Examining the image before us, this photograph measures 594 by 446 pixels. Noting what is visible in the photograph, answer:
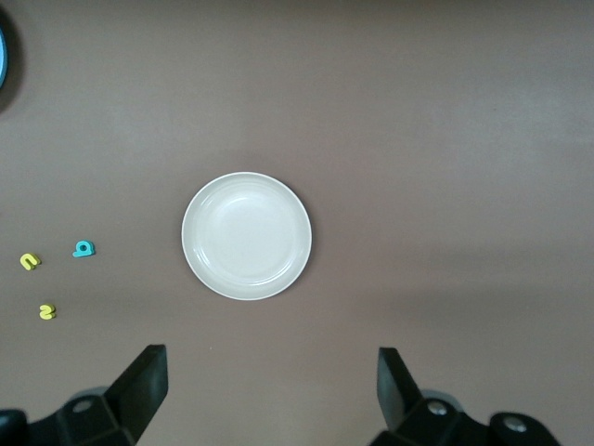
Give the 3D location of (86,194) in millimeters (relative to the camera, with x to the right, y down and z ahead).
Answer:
(-341, -48, 572)

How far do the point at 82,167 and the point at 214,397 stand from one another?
0.437 meters

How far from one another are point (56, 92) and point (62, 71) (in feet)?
0.112

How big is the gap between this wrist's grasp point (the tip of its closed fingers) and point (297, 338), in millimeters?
446

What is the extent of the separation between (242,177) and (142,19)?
27.9 cm

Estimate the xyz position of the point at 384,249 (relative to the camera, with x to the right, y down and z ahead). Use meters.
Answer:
(0.134, 0.039, 0.566)

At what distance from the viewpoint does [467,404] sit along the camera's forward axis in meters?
0.594

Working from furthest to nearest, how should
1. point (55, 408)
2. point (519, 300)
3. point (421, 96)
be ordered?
point (55, 408) > point (519, 300) > point (421, 96)

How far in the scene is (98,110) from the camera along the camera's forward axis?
0.553 meters

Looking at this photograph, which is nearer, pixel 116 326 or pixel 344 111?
pixel 344 111

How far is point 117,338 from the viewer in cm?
60.4

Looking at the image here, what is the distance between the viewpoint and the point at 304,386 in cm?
60.2

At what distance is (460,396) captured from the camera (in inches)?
23.33

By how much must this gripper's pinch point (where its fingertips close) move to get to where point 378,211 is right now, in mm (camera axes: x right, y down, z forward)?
(133, -80, 394)

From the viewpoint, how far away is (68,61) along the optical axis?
0.545 m

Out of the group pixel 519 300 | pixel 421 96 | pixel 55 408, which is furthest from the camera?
pixel 55 408

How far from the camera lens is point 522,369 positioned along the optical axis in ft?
1.911

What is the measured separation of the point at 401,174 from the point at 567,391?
452mm

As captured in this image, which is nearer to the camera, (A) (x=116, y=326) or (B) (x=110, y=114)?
(B) (x=110, y=114)

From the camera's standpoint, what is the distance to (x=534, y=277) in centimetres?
56.2

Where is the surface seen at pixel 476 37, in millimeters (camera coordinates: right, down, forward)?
(259, -273, 520)

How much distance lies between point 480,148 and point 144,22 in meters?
0.539

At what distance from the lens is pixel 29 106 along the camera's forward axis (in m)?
0.556

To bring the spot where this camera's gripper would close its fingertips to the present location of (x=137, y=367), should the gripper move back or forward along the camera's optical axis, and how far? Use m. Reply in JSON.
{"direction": "back", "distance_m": 0.036}

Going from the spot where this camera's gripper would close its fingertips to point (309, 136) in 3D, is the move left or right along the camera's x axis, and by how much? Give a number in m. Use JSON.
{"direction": "right", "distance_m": 0.026}

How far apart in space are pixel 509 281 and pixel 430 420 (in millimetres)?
552
